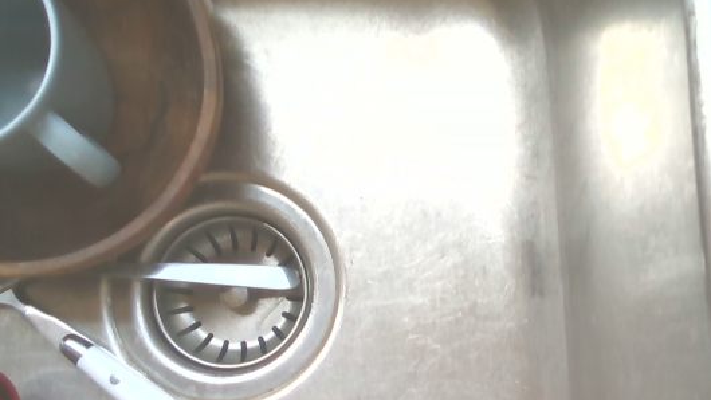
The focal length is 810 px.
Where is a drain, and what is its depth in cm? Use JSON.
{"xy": [234, 328], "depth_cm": 39.0}
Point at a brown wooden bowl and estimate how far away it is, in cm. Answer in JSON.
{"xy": [138, 2], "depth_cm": 39.1}
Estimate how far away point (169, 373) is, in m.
0.387
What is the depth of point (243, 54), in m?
0.396
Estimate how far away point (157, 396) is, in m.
0.380
